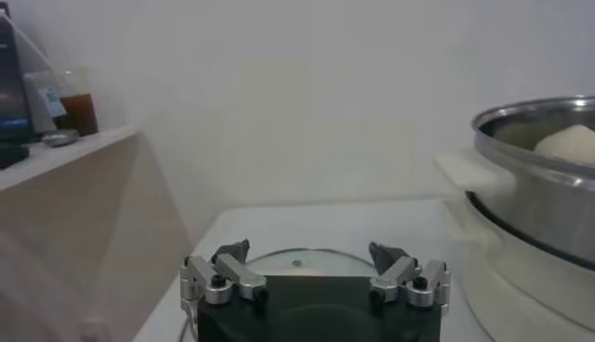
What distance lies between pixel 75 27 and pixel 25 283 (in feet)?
2.462

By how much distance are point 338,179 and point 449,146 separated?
22.6cm

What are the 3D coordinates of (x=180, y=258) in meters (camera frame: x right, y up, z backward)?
(-0.301, -0.219, -0.773)

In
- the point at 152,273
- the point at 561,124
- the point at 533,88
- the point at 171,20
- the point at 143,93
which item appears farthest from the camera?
the point at 152,273

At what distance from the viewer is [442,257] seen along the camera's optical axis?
0.457 meters

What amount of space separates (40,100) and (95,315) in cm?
64.4

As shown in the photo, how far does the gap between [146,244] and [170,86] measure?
40.7 cm

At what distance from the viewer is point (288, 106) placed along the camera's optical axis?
61.0cm

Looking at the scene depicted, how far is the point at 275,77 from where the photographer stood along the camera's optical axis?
595 mm

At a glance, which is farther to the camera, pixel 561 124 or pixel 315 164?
pixel 315 164

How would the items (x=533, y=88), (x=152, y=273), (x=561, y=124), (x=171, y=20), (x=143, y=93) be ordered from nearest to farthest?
(x=561, y=124), (x=533, y=88), (x=171, y=20), (x=143, y=93), (x=152, y=273)

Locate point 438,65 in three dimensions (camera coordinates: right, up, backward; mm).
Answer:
(251, 193, -548)

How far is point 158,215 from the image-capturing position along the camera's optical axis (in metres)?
0.738

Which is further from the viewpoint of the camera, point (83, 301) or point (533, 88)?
point (83, 301)

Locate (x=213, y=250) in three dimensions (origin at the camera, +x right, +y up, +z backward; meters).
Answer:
(-0.153, -0.139, -0.545)

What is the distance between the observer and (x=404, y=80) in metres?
0.565

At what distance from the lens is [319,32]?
21.95 inches

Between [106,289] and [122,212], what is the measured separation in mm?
266

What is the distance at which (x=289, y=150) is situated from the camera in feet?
2.099

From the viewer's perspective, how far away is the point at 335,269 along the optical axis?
0.454m

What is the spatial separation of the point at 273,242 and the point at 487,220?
0.357 m

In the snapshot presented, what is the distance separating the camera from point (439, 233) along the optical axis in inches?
20.03
